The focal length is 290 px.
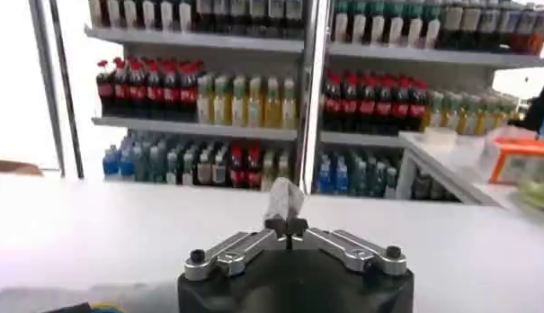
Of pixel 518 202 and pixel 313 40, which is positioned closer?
pixel 518 202

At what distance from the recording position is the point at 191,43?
1.16 metres

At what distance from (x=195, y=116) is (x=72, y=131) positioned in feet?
1.61

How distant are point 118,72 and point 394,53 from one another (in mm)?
1120

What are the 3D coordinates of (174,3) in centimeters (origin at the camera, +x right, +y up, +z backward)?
(-37.9, 59.8, -115.2)

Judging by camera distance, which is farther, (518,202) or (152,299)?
(518,202)

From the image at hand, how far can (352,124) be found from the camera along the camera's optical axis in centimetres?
125.4

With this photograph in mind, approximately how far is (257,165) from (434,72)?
3.360 feet

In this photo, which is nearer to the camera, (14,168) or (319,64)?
(319,64)

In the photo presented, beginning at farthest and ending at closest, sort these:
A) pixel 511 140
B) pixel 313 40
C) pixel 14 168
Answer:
pixel 14 168, pixel 313 40, pixel 511 140

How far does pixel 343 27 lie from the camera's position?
1131 mm

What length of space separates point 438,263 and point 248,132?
3.077ft

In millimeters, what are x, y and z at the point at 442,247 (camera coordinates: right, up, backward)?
(241, -129, -405)

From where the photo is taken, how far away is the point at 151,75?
1216mm

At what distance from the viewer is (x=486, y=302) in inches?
12.38

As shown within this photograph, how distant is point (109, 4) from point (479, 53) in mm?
1475

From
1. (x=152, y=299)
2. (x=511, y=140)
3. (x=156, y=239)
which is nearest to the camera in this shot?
(x=152, y=299)

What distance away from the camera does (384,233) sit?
1.412 ft

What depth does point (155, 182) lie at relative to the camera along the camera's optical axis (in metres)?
1.33

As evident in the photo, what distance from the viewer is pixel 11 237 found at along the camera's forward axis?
37.0 centimetres

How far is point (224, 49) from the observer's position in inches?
57.71

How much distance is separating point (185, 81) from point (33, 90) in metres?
1.35

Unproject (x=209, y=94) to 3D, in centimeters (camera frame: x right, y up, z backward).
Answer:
(-25.9, 25.6, -123.5)
